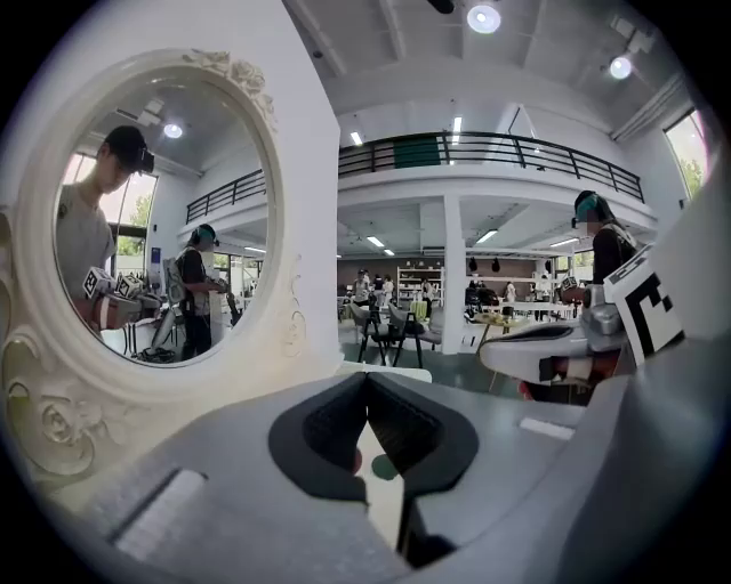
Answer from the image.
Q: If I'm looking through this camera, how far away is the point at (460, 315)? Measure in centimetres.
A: 229.6 centimetres
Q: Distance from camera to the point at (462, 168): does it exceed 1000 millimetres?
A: yes
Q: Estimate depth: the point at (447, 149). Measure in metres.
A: 2.266 metres
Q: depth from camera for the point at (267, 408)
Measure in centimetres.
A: 6.2 centimetres
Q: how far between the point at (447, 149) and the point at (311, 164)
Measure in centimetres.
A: 302.7 centimetres
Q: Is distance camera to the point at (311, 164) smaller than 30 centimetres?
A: no
